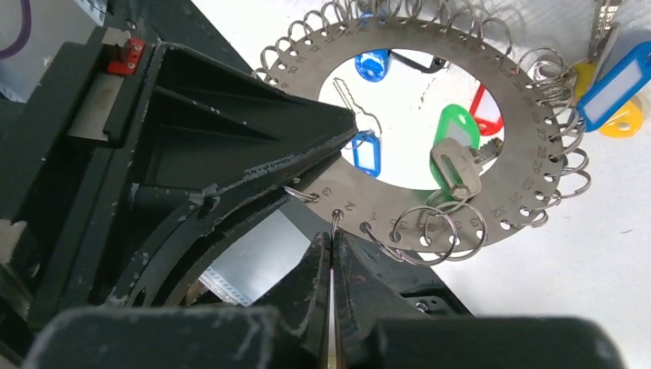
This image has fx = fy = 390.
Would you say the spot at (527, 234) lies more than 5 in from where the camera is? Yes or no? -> yes
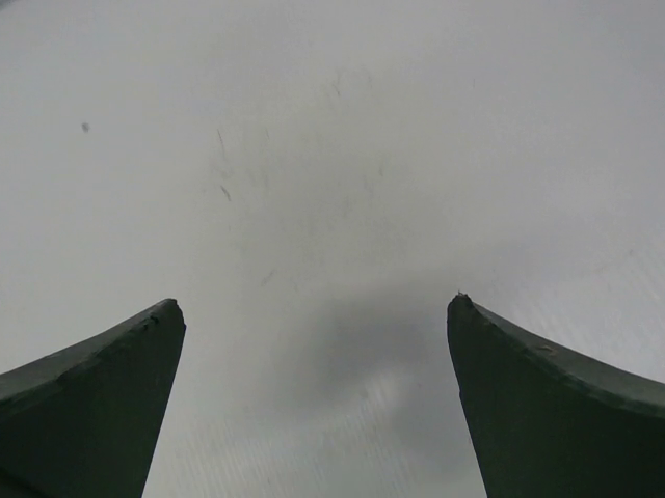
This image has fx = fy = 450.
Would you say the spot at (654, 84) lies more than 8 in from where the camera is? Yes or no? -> yes
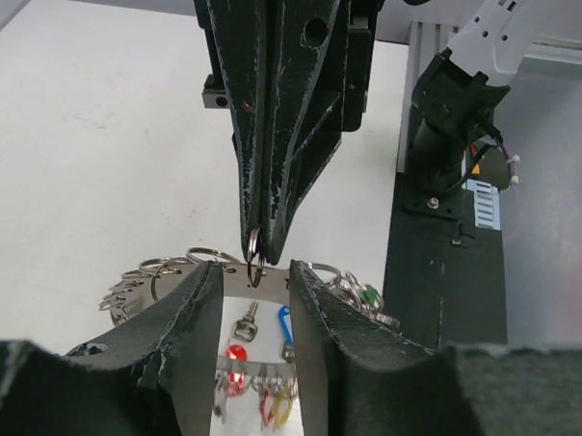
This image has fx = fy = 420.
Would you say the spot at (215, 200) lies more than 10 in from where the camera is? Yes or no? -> yes
